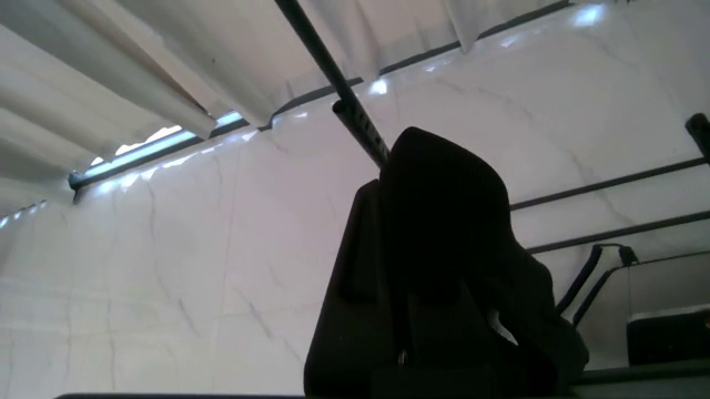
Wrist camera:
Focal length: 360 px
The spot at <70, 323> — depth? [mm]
1755
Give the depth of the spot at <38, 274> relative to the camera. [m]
2.037
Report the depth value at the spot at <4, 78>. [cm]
151.5
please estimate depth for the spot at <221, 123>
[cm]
173.2
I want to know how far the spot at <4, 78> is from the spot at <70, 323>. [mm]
1171
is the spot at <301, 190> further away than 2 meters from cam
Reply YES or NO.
NO
